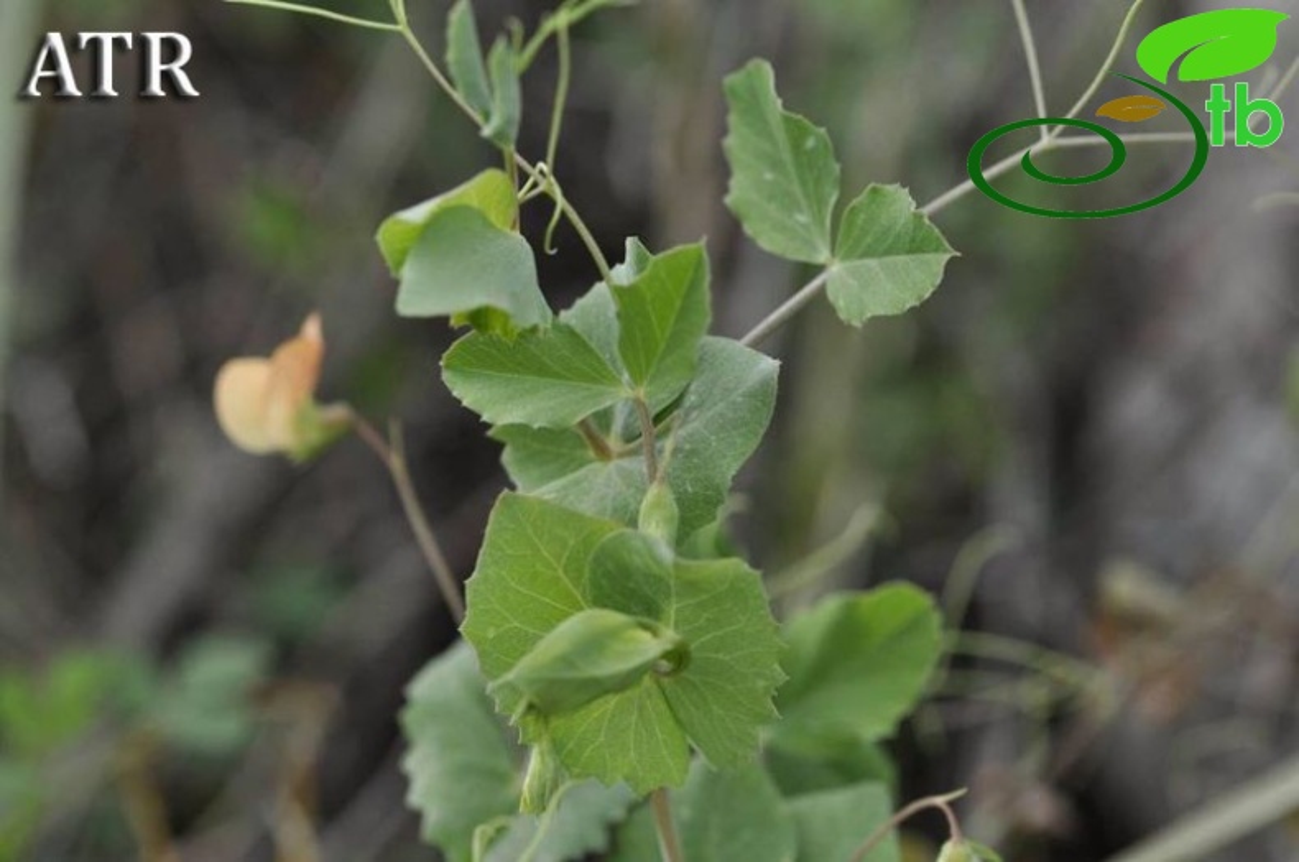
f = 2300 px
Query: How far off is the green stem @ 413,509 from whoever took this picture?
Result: 33.0 cm
